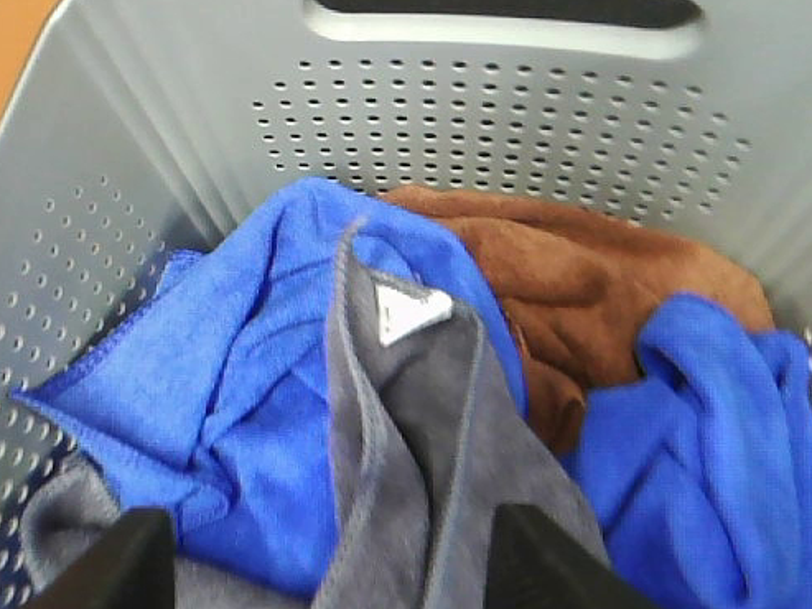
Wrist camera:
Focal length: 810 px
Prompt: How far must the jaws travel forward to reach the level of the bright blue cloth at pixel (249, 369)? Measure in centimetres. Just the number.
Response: 15.5

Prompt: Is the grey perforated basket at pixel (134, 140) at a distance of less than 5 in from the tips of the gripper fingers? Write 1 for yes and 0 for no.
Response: 0

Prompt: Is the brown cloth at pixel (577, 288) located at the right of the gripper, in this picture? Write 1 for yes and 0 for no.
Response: 1

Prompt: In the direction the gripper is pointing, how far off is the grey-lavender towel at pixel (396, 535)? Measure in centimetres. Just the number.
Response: 8.8

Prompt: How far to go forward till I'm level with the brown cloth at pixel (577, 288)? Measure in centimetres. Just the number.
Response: 19.9

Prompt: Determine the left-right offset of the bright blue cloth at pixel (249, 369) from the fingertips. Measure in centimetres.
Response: left 2.5

